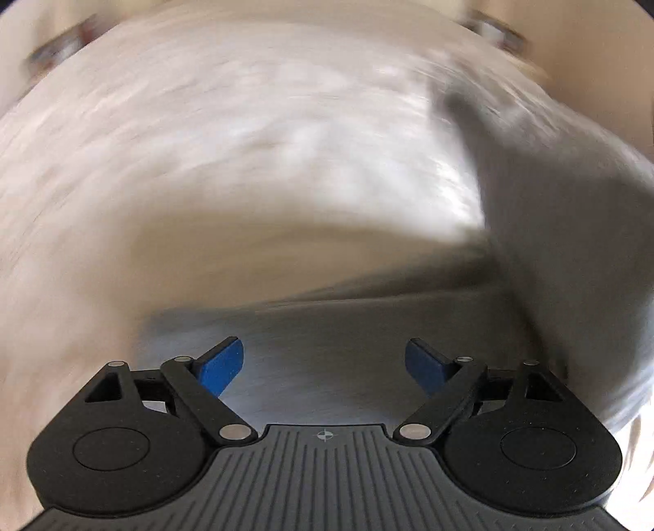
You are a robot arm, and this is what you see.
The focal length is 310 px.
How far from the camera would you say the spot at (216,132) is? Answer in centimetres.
31.9 cm.
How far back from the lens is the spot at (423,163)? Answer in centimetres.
31.2 cm.
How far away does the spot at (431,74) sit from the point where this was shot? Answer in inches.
19.5 in.
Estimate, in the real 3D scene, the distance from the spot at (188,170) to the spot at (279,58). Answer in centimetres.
35.9 cm.
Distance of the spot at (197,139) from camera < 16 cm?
No.
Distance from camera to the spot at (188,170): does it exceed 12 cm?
Yes.
